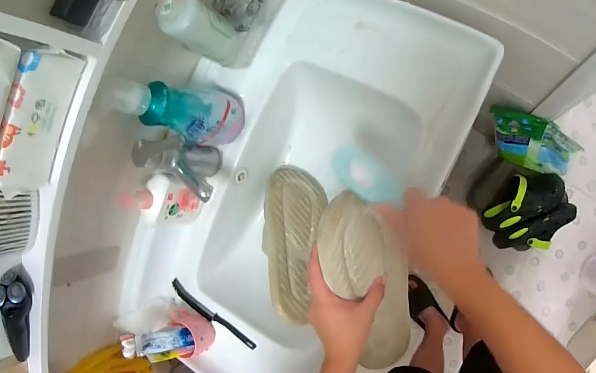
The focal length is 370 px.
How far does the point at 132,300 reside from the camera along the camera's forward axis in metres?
0.711

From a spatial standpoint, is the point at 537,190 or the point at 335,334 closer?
the point at 335,334

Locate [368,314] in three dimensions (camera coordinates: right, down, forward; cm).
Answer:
(9.6, 17.6, 47.7)

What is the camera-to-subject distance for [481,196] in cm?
105.9

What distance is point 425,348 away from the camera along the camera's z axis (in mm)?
1045

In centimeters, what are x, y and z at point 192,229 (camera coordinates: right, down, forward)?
(-21.4, 8.2, 71.4)

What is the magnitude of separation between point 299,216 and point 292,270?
10.7 cm

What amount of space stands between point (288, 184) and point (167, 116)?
29.0 cm

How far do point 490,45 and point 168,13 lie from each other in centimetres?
47.0

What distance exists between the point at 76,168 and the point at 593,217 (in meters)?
1.588

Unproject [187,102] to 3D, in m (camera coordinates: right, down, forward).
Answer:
(-0.178, -0.136, 0.559)

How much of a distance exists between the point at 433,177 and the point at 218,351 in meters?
0.531

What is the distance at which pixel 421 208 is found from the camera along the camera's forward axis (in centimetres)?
39.8

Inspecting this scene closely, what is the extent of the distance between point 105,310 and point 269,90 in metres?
0.573

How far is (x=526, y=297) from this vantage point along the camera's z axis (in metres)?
1.174

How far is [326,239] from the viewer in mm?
481

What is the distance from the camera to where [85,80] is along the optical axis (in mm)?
354

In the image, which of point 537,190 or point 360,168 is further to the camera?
point 537,190

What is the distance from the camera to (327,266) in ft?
1.585

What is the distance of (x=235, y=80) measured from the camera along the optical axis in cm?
66.2
